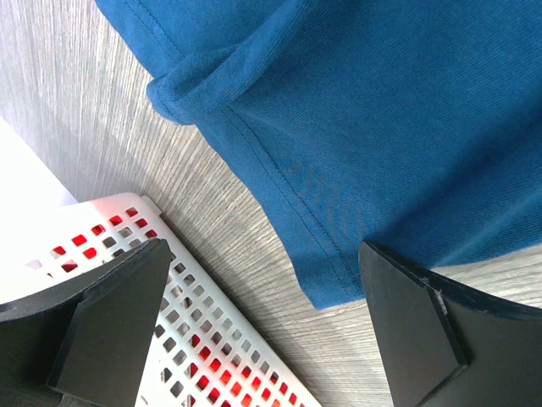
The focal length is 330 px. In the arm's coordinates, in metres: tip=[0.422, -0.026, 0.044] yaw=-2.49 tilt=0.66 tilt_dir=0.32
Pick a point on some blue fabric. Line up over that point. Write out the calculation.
Blue fabric: at (381, 120)
Where the gripper would land: (290, 220)
Gap right in the picture ~ 0.032 m
Gap up in the picture ~ 0.061 m
Picture right, in the arm's axes = (cos(yaw), sin(yaw)) = (cos(-2.49), sin(-2.49)) = (-0.795, -0.606)
Picture up, in the arm's axes = (-sin(yaw), cos(yaw)) = (0.606, -0.795)
Move = gap right * picture right + gap up * picture up = 0.032 * (-0.795, -0.606) + 0.061 * (0.606, -0.795) = (0.012, -0.068) m
New position = tip + move = (0.422, -0.026) + (0.012, -0.068) = (0.434, -0.094) m
Distance to move = sqrt(0.012**2 + (-0.068)**2) = 0.069 m
Lined up already (within 0.02 m)? 0.069 >= 0.02, so no
